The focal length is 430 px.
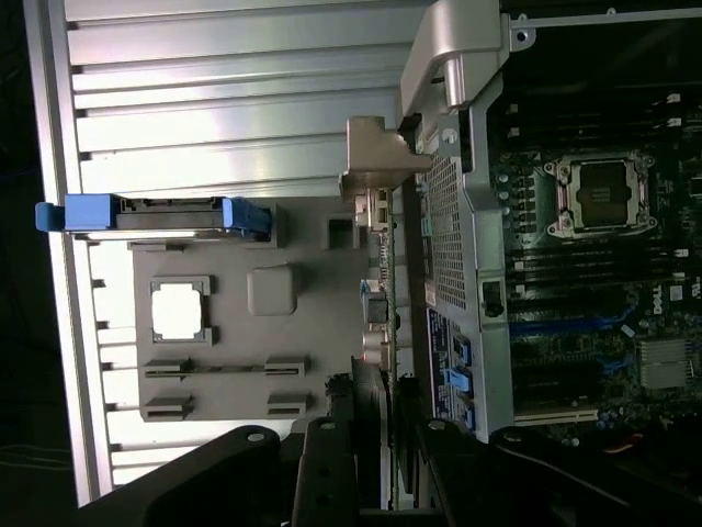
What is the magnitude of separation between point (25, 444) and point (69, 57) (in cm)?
136.4

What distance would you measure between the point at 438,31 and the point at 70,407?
449mm

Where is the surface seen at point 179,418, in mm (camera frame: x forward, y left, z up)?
(384, 152, -134)

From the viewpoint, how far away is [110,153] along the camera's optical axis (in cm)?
40.4

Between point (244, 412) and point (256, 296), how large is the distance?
0.190 metres

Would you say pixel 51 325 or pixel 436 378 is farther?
pixel 51 325

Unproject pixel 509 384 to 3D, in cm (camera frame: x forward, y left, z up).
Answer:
(24.4, -9.0, -6.6)

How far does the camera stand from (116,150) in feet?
1.325

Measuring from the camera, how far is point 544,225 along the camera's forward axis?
388 millimetres

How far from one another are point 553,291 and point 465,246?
182 millimetres

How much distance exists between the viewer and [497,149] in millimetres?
384

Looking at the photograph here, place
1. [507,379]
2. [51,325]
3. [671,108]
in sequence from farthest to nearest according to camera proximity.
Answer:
[51,325] > [671,108] > [507,379]

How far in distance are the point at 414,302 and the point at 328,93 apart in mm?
209

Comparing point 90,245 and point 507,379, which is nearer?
point 507,379

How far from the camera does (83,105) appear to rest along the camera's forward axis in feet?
1.317

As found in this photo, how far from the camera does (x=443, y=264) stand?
1.048 ft

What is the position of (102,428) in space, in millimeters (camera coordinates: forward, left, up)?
(413, 239, -154)

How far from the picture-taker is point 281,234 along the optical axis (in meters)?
0.381

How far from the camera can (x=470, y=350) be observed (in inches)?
10.37

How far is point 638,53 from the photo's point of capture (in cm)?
29.8

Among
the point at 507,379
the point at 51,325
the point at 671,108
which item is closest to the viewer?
the point at 507,379
